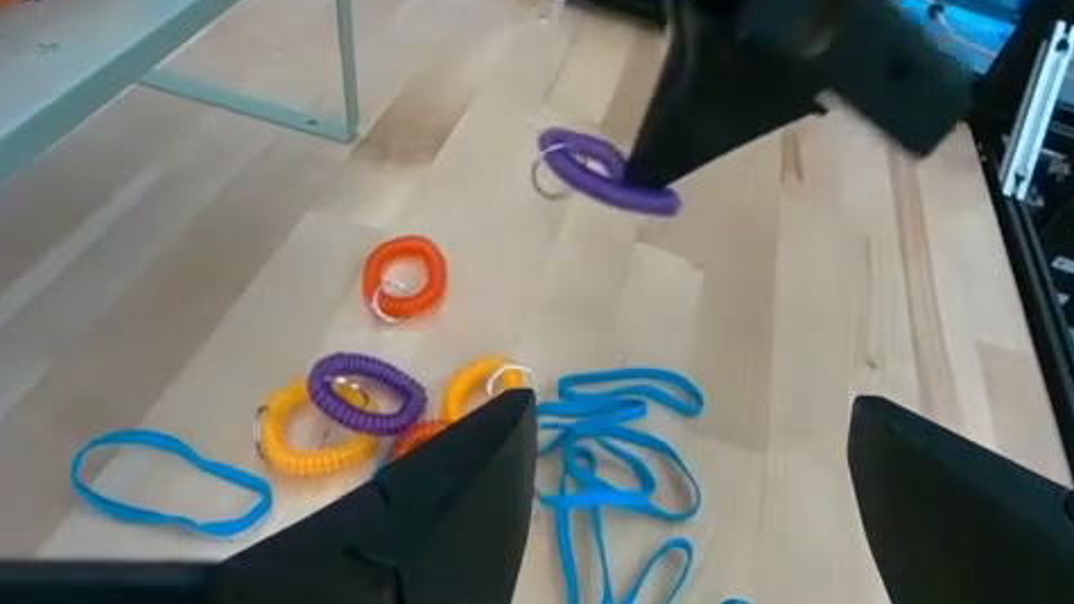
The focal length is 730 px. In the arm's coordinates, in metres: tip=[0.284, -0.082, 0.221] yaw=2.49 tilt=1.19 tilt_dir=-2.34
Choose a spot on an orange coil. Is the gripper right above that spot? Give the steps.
Orange coil: at (405, 274)
Going straight down, the gripper lands: below the image
Offset right in the image ≈ -0.071 m
Offset up in the image ≈ 0.214 m
Image right, in the arm's axes = (cos(yaw), sin(yaw)) = (cos(2.49), sin(2.49)) = (-0.795, 0.606)
Image up, in the arm's axes = (-sin(yaw), cos(yaw)) = (-0.606, -0.795)
Move = offset right · image right + offset up · image up = -0.071 · (-0.795, 0.606) + 0.214 · (-0.606, -0.795) = (-0.073, -0.213) m
Goal = tip + move = (0.284, -0.082) + (-0.073, -0.213) = (0.211, -0.295) m
Distance to move = √((-0.073)² + (-0.213)²) = 0.225 m
Lined up (within 0.02 m)? 0.225 ≥ 0.02, so no
